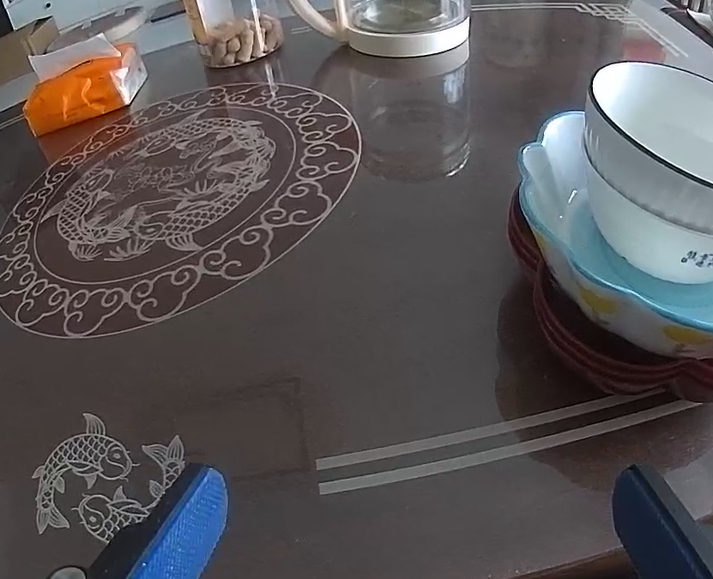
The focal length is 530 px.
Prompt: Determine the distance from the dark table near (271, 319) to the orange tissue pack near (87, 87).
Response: Roughly 17.1 in in a straight line.

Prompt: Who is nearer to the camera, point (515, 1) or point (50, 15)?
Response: Point (515, 1) is closer.

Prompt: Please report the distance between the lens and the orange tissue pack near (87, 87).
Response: That's 21.2 in.

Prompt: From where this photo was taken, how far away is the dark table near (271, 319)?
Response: I'd say 12.6 in.

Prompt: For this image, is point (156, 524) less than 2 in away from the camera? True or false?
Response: false

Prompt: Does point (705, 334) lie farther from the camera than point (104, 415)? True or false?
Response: false

